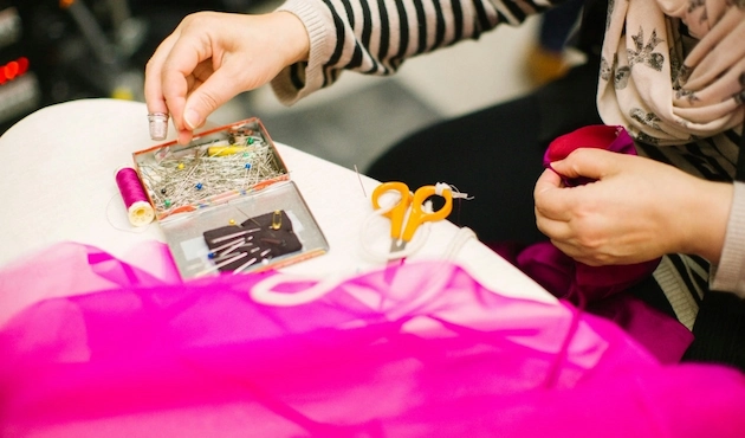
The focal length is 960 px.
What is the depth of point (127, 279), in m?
0.721
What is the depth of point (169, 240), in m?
0.757
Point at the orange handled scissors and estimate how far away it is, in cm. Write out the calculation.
Location: (412, 210)
Edges: (390, 218), (452, 193)
Size in the image = √((452 − 390)² + (218 − 193)²) = 67 px
Actual size ≈ 5.3 cm
Distance from the camera = focal length × actual size / size in the image = 960 × 5.3 / 67 = 75.9 cm
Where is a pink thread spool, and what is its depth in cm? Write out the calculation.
Location: (134, 197)
Edges: (122, 167), (146, 224)
Size in the image = √((146 − 122)² + (224 − 167)²) = 62 px
Actual size ≈ 5.0 cm
Distance from the camera = focal length × actual size / size in the image = 960 × 5.0 / 62 = 77.4 cm
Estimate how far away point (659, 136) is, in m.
0.809
